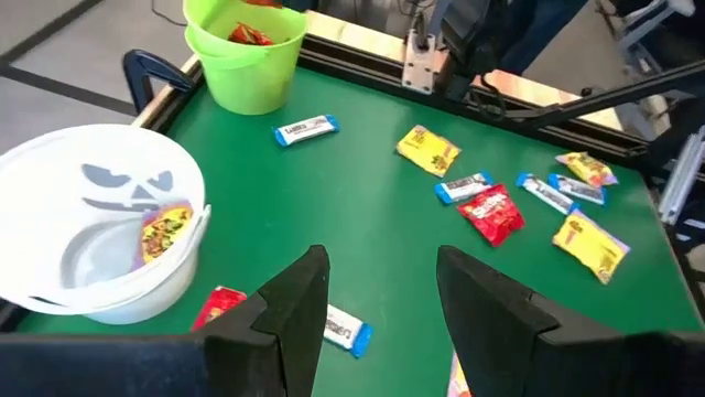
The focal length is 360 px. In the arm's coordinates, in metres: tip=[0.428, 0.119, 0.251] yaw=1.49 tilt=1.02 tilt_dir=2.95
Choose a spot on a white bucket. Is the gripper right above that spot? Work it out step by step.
White bucket: pixel (66, 175)
Where the gripper would land: below the picture
Gap right in the picture ≈ -0.227 m
Gap up in the picture ≈ 0.147 m
Picture right, in the arm's axes = (cos(yaw), sin(yaw)) = (cos(1.49), sin(1.49)) = (0.081, 0.997)
Picture up, in the arm's axes = (-sin(yaw), cos(yaw)) = (-0.997, 0.081)
Move = gap right · picture right + gap up · picture up = -0.227 · (0.081, 0.997) + 0.147 · (-0.997, 0.081) = (-0.165, -0.214) m
New position = tip + move = (0.428, 0.119) + (-0.165, -0.214) = (0.263, -0.095) m
Length of the move = √((-0.165)² + (-0.214)²) = 0.270 m
Lined up (within 0.02 m)? 0.270 ≥ 0.02, so no
